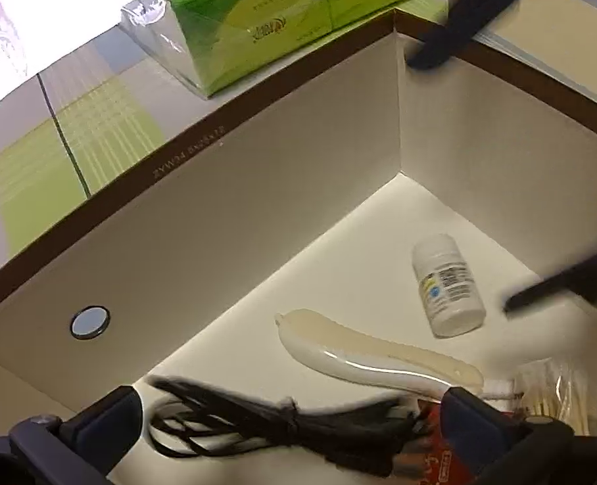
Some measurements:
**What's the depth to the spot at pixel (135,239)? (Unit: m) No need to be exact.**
0.19

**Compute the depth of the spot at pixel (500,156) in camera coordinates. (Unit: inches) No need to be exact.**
9

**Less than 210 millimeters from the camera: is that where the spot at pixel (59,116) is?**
Nope.

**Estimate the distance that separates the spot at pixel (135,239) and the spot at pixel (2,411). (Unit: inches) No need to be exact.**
3

